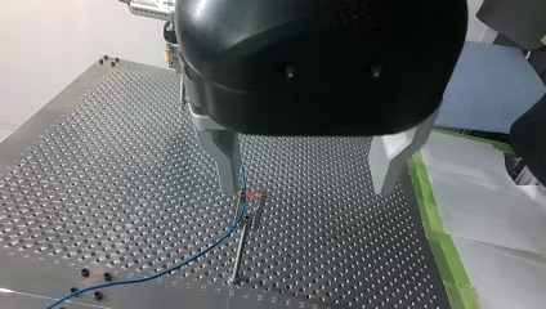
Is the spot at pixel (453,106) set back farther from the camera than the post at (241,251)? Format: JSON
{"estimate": true}
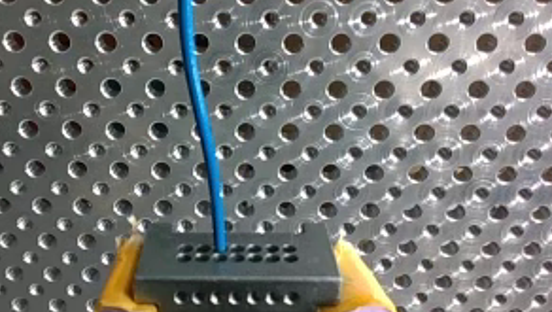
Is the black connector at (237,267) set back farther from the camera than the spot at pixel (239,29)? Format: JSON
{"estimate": false}
